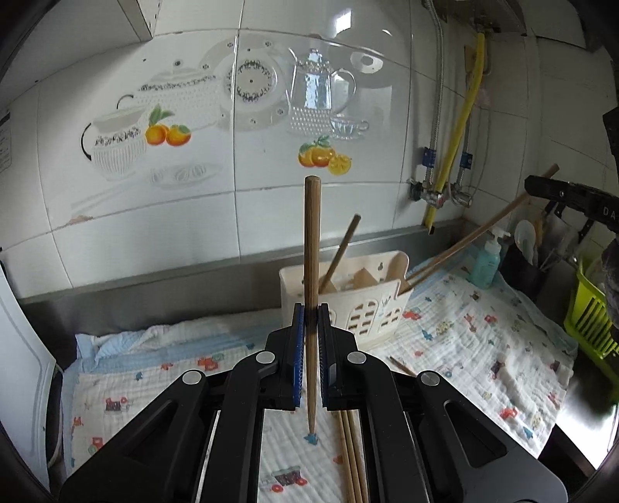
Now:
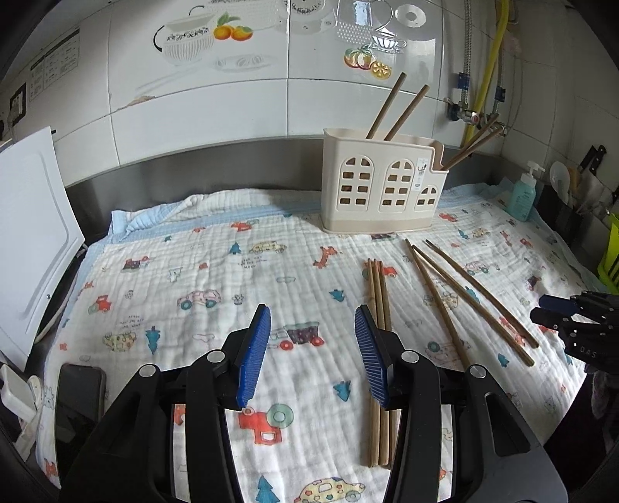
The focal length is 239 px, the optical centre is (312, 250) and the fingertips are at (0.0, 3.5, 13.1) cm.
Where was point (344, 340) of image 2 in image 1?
[323, 477]
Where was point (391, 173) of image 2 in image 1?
[354, 315]
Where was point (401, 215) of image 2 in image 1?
[364, 339]
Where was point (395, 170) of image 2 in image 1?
[358, 311]
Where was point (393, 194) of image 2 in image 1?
[356, 328]
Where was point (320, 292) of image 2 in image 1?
[295, 438]
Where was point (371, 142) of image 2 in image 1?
[332, 296]
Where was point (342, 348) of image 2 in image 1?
[323, 484]
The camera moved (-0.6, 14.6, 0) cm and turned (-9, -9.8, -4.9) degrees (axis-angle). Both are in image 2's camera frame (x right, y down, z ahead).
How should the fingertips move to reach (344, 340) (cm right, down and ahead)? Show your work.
In image 1: (323, 477)
Lens distortion: too large to triangulate
Depth ≈ 21.4 cm
Right of the camera ≈ 3.0 cm
Down from the camera ≈ 8.6 cm
Offset = (right, down, depth) - fingertips = (3.0, 8.6, 21.4) - (0.0, 3.5, 13.1) = (3.0, 5.1, 8.3) cm
If I closed now, would that point be between the fingertips? no
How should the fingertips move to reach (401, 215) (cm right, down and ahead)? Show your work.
In image 1: (364, 339)
Lens distortion: too large to triangulate
Depth ≈ 34.5 cm
Right of the camera ≈ 13.6 cm
Down from the camera ≈ -5.3 cm
Offset = (right, down, depth) - fingertips = (13.6, -5.3, 34.5) - (0.0, 3.5, 13.1) = (13.6, -8.8, 21.4) cm
If I closed now, would that point be between the fingertips? no
